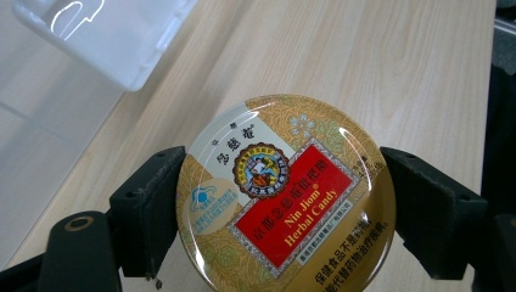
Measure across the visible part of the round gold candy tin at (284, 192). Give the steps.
Actual size ~ 6.6 cm
Opposite edges: (178, 192), (393, 192)
Size in the image = 393 - 178 = 215 px
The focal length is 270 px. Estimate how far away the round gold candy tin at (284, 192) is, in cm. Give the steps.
Depth = focal length * actual size / size in the image = 270 * 6.6 / 215 = 8.3 cm
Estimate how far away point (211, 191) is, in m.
0.08
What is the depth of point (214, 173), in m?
0.08
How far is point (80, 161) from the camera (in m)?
0.16
